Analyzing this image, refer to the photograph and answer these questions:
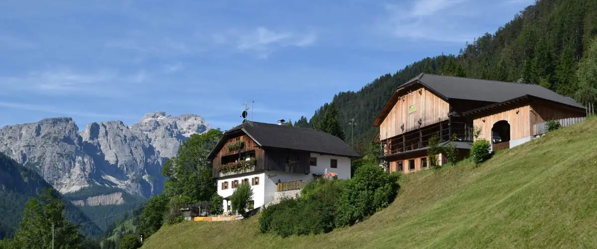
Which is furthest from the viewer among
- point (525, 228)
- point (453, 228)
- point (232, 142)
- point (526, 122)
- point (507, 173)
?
point (232, 142)

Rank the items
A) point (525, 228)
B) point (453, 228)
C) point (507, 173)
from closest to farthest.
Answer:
1. point (525, 228)
2. point (453, 228)
3. point (507, 173)

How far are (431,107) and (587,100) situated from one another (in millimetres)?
13971

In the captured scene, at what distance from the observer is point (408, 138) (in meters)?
69.3

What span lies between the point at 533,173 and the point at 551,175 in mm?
4298

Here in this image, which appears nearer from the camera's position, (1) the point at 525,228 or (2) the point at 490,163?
(1) the point at 525,228

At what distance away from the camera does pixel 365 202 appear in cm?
4959

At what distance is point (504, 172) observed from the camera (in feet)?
134

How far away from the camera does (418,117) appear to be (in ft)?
216

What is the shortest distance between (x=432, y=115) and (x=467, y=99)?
15.3ft

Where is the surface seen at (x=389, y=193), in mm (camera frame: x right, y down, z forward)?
(7000, 5283, 49938)

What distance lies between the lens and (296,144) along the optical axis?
238 ft

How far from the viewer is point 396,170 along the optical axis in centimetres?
6794

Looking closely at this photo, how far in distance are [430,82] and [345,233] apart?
22842mm

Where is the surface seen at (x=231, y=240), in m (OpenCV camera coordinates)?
(-6.07, 10.53, 59.06)

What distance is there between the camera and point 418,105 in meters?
65.9

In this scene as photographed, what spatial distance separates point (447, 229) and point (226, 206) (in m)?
44.3

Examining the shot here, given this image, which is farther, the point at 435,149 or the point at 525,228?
the point at 435,149

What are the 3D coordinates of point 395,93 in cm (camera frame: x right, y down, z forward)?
(1040, -332, 6962)

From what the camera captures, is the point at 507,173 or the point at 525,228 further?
the point at 507,173

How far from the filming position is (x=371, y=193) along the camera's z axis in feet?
165

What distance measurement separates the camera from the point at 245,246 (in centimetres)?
5559

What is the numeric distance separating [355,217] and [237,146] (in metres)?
28.4
